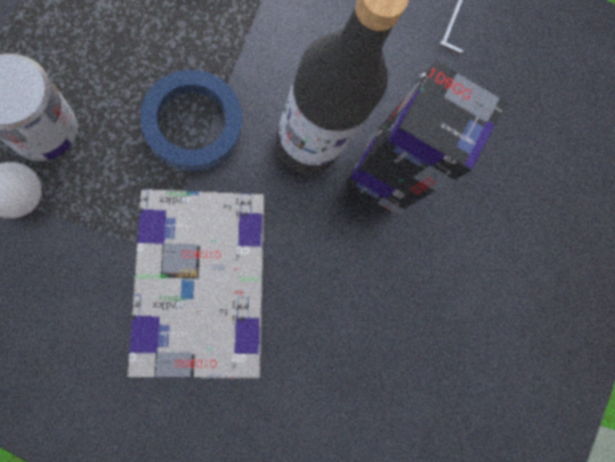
which farther the point at (506, 147) vs the book @ (197, 285): The point at (506, 147)
point-to-point distance the point at (419, 212)–the ball @ (9, 189): 44 cm
range to the point at (234, 250): 57 cm
depth of the ball @ (9, 189): 52 cm
the point at (63, 151) to the book @ (197, 285) straight line: 21 cm
